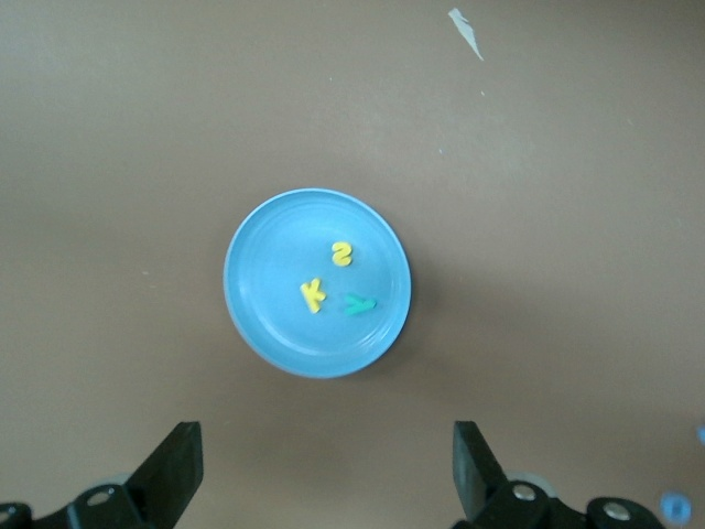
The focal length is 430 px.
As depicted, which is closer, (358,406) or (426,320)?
(426,320)

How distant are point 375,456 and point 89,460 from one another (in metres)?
0.378

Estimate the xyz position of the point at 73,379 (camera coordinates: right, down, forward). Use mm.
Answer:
(-358, 140, 536)

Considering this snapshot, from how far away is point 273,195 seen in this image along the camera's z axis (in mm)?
453

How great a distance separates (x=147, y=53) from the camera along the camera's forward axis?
1.473ft

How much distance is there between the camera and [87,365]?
1.736ft

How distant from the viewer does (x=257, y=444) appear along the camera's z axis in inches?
19.95

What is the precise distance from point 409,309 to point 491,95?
0.223 m

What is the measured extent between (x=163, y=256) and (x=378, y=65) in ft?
1.023

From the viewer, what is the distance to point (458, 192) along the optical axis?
0.420 m

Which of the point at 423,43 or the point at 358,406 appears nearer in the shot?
the point at 423,43

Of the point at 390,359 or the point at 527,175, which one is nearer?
the point at 527,175

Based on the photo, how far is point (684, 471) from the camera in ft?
1.409

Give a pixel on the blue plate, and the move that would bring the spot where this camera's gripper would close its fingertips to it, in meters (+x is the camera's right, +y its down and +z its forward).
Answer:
(253, 237), offset (-0.097, -0.096, 0.284)

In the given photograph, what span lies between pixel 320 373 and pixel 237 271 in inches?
5.47

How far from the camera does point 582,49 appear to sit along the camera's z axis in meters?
0.379

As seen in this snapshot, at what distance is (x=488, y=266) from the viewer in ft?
1.403

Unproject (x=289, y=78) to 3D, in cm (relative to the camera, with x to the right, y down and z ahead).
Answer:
(-6.7, -19.2, 42.9)
